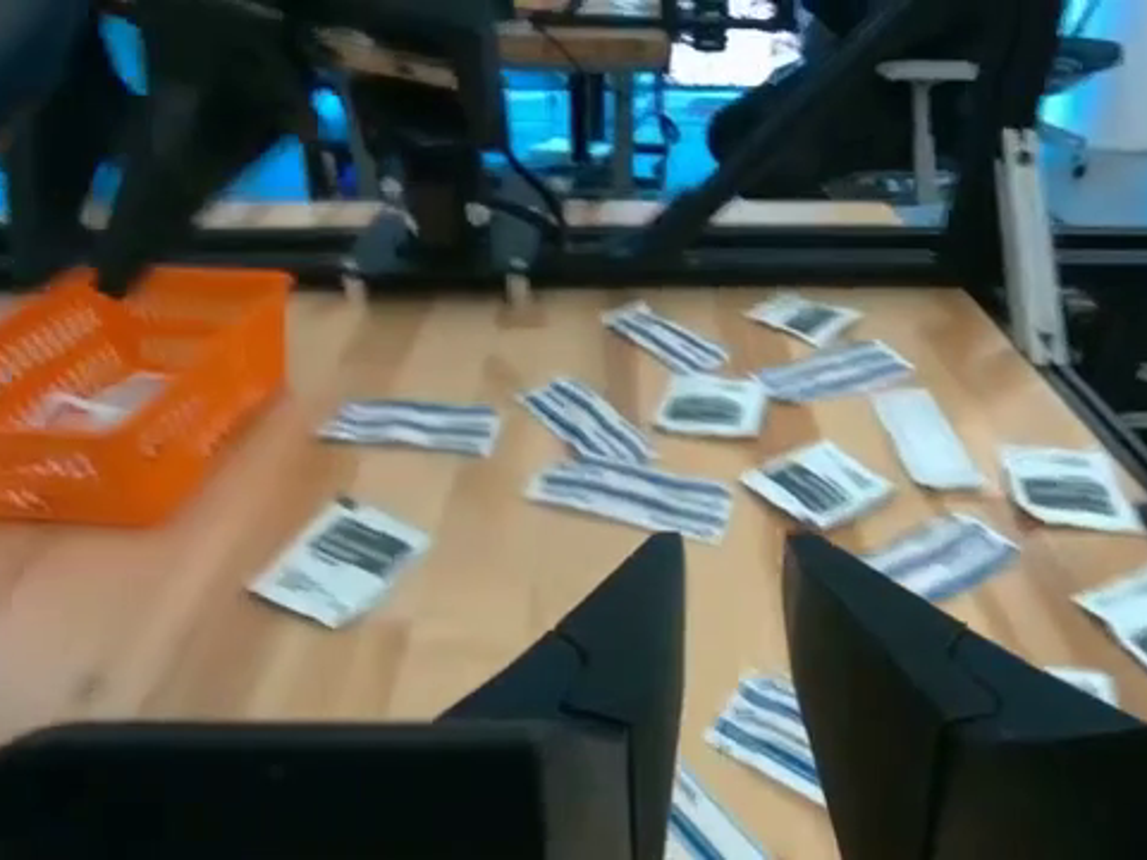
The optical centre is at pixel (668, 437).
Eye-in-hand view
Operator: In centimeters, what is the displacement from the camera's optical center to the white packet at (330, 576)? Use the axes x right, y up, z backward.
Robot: [-13.3, -5.5, -30.4]
